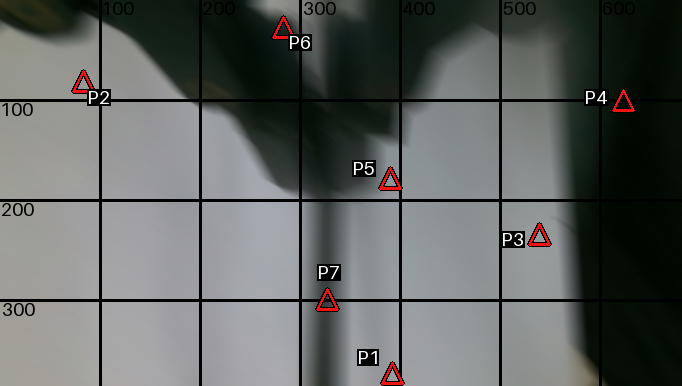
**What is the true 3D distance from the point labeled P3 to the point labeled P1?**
About 91 mm.

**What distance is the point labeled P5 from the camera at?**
About 179 mm.

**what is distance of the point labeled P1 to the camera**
About 182 mm.

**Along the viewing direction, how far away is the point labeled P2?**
About 168 mm.

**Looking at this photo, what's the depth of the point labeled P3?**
About 184 mm.

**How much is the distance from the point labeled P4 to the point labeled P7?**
About 234 mm.

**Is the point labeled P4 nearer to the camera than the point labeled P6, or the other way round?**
The point labeled P6.

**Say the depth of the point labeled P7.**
About 88 mm.

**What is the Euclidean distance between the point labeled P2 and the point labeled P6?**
About 131 mm.

